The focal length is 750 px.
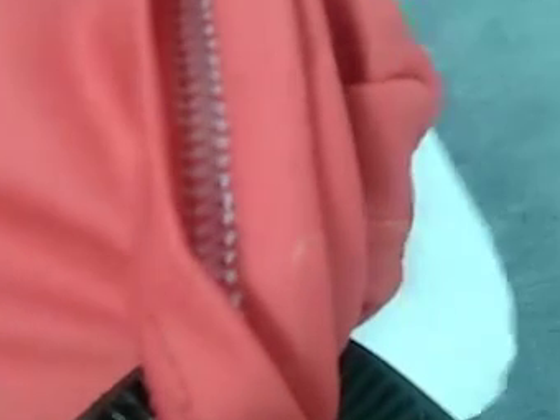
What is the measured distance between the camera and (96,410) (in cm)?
10.5

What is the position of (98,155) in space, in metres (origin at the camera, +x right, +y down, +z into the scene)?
(-0.038, -0.011, 0.158)

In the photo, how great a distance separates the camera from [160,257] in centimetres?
10.6

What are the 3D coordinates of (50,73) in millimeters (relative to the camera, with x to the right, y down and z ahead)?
(-49, -29, 163)

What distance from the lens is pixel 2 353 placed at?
15.5 cm

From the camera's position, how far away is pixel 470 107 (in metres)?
0.253

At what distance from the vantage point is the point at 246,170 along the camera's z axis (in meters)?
0.111

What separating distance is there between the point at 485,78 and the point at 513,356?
0.094m

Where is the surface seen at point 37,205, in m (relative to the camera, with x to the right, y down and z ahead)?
(-0.050, -0.001, 0.156)

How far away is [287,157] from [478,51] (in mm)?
169

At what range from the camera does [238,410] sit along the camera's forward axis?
98 millimetres

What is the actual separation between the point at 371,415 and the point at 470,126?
16.5 cm

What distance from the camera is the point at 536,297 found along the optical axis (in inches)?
9.51

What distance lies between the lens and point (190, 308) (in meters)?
0.102

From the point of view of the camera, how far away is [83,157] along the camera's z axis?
15.8 cm
